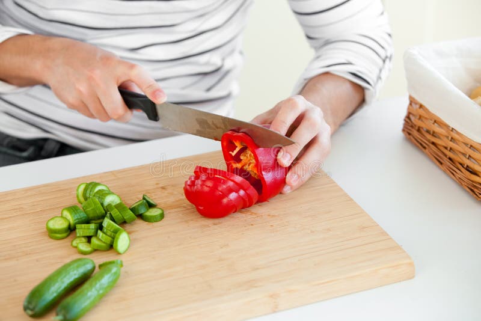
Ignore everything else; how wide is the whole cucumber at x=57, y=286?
3.0 cm
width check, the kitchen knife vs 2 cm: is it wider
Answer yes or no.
yes
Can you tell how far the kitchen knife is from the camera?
125.5 cm
